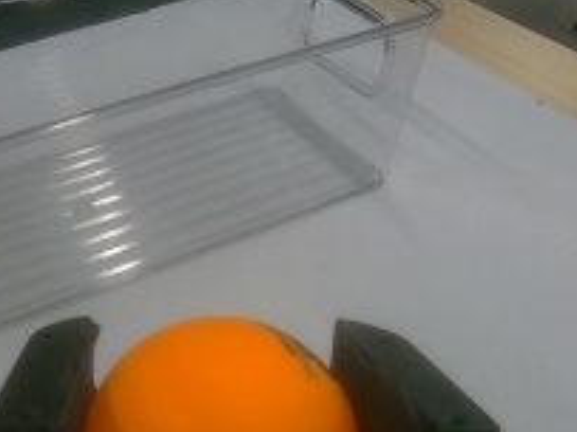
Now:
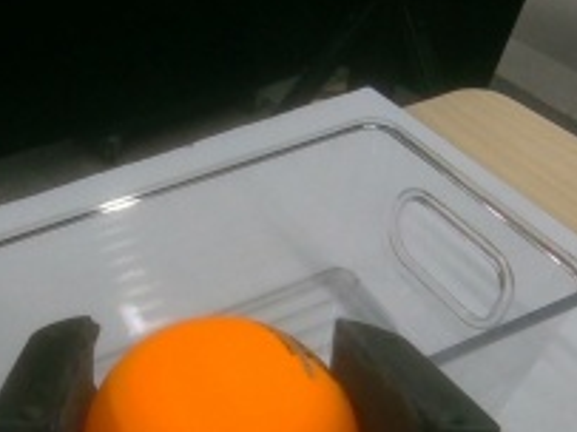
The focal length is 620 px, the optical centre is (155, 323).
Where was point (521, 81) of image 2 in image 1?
hidden
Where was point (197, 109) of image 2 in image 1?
hidden
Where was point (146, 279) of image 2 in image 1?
[99, 75]
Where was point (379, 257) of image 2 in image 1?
[299, 66]
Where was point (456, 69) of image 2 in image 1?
hidden
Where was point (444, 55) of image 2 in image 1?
hidden
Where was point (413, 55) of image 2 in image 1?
hidden
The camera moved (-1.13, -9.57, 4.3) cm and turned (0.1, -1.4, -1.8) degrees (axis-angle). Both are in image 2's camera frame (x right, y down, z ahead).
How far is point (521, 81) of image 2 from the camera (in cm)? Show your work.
Same point in image 1: hidden, so can't triangulate
Depth ≈ 167.3 cm
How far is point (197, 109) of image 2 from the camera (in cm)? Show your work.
Same point in image 1: hidden, so can't triangulate
Depth ≈ 138.0 cm
